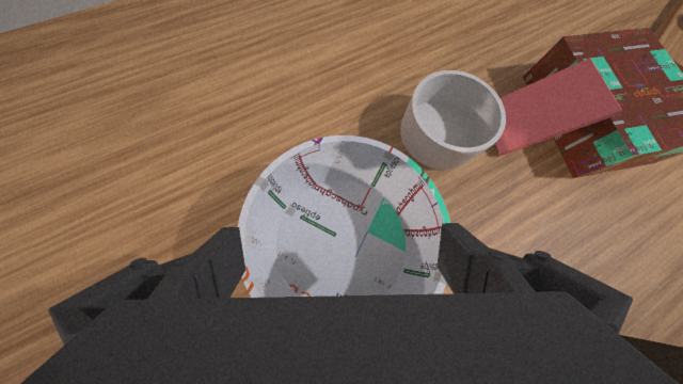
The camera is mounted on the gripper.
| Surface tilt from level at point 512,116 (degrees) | 38 |
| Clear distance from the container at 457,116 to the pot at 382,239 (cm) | 3.2 |
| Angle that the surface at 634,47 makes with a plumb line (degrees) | 90 |
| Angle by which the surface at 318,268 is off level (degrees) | 0 |
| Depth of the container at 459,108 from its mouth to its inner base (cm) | 3.2 |
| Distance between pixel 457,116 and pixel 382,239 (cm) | 13.1 |
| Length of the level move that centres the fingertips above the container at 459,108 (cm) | 14.0 |
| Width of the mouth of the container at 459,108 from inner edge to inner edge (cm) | 6.5 |
